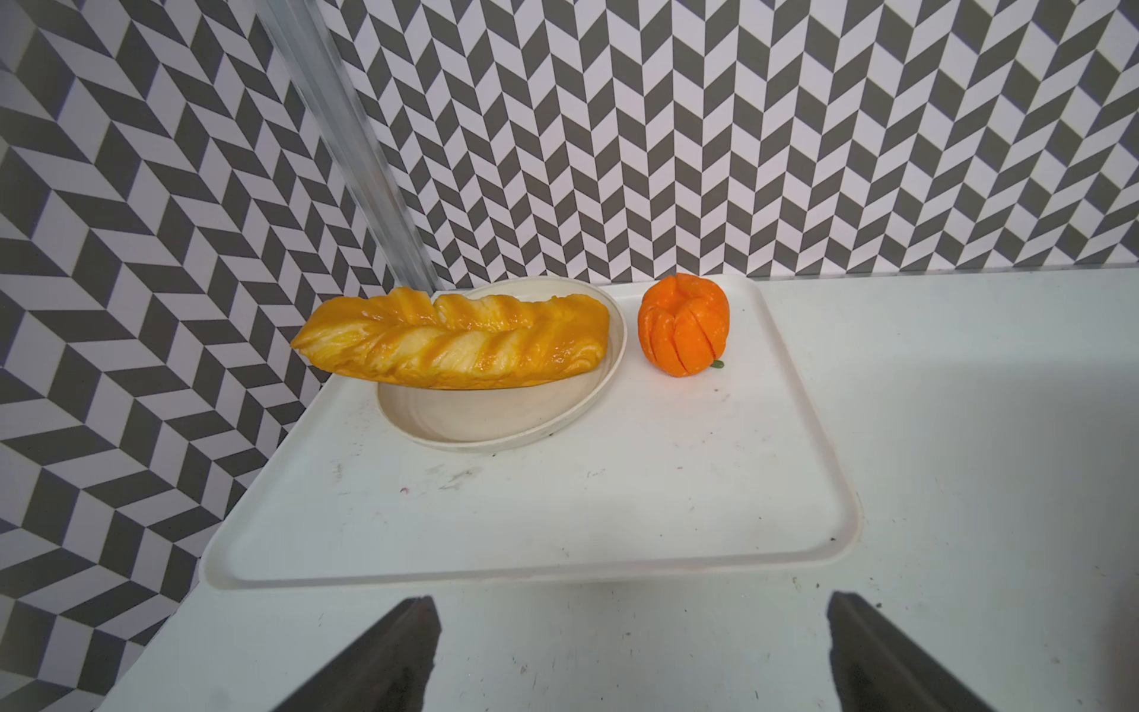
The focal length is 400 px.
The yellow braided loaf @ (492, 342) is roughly 69 mm across.
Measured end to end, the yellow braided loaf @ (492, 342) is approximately 219 mm.
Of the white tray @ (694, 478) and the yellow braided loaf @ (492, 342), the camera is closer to the white tray.
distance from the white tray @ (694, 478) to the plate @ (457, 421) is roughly 174 mm
